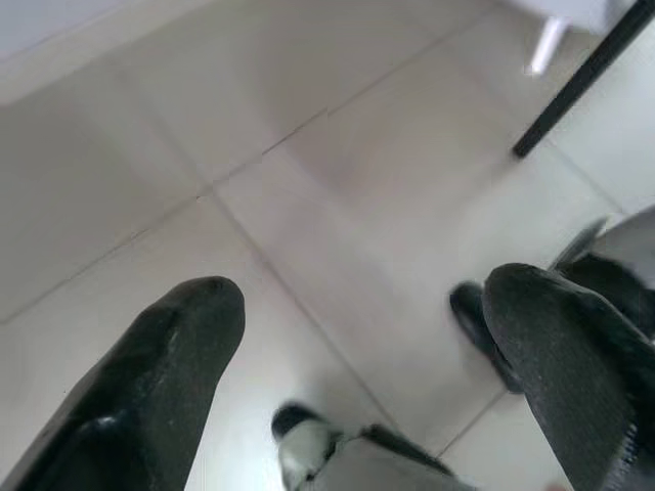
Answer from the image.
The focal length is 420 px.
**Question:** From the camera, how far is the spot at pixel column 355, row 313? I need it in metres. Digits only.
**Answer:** 0.674

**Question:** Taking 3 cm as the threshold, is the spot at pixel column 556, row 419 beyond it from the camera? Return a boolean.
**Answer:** True

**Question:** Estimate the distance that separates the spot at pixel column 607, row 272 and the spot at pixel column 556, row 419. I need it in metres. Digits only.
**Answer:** 0.245

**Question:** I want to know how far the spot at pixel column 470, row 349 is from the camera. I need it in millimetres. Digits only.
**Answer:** 675

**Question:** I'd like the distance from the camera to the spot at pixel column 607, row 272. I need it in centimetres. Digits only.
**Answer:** 27.5

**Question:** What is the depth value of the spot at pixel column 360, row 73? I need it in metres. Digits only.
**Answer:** 0.835

